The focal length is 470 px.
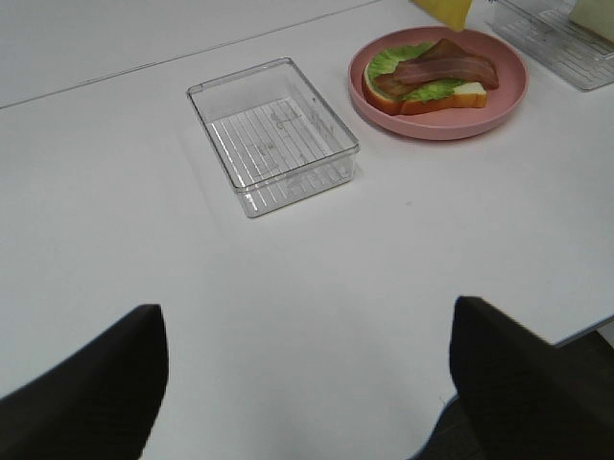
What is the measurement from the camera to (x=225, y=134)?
1.868 ft

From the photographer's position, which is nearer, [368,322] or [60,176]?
[368,322]

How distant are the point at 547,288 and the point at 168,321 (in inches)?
12.68

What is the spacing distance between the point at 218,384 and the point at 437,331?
0.179m

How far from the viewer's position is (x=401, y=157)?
0.521 metres

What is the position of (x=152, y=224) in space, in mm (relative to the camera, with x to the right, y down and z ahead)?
(-156, 16, 482)

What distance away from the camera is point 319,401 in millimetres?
353

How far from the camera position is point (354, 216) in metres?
0.470

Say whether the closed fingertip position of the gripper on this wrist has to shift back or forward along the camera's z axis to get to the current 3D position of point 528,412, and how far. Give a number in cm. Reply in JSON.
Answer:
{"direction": "back", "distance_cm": 3.6}

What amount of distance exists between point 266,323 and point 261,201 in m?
0.126

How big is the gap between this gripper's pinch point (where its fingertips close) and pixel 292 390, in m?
0.262

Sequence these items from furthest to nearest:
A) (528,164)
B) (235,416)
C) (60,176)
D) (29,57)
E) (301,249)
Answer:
(29,57) → (60,176) → (528,164) → (301,249) → (235,416)

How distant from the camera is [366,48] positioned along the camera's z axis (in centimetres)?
61.8

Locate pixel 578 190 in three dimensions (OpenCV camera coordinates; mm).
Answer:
(269, -19, 471)

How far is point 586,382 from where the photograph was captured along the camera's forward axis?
3.10 inches

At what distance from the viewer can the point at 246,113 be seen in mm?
593

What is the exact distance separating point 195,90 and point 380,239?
0.279m

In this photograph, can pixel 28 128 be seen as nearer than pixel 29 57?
Yes

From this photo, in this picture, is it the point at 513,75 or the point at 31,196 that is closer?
the point at 31,196

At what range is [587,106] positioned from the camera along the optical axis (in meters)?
0.554

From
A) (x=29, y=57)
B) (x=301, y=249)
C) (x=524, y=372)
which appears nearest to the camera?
(x=524, y=372)

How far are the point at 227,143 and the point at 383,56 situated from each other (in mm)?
227

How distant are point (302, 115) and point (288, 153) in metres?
0.071

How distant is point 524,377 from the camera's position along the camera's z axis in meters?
0.086

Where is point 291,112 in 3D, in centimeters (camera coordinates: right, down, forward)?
(-1.8, -12.0, 58.7)

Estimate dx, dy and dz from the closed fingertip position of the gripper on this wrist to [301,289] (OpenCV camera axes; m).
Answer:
(-0.003, 0.040, 0.297)

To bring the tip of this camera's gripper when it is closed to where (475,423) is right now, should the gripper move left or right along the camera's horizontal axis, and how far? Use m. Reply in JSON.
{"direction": "right", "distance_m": 0.038}
